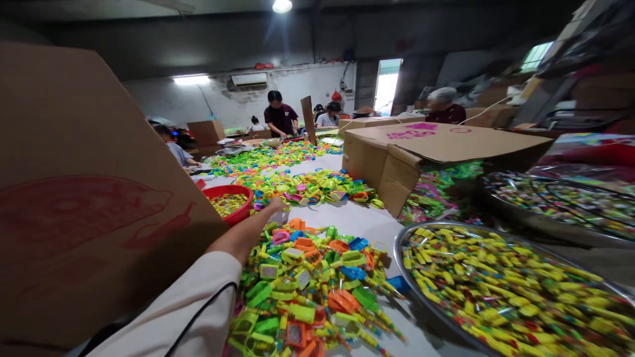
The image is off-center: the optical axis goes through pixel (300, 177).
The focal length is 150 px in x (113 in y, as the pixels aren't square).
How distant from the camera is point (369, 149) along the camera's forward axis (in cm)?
68.2

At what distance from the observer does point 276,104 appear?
1.93 meters

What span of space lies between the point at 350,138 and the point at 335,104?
1.96 m

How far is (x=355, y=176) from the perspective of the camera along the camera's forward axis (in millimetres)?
864

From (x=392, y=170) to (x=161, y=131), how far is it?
158.2 cm

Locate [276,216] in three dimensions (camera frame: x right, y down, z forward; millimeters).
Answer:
(-106, 226, 682)

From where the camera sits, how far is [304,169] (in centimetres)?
115.2

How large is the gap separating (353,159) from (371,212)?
0.36m

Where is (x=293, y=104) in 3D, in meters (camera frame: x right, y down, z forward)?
(-0.194, -2.956, 4.675)

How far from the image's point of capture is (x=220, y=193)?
0.82 m

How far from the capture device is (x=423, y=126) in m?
0.82

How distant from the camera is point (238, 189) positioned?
0.80m

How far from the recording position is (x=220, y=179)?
118.5cm

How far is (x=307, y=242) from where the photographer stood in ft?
1.39

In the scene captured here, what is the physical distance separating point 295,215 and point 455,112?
2.09 metres

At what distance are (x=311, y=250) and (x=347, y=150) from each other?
683 millimetres

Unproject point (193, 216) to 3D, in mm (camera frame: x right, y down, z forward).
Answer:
(-310, 146, 447)
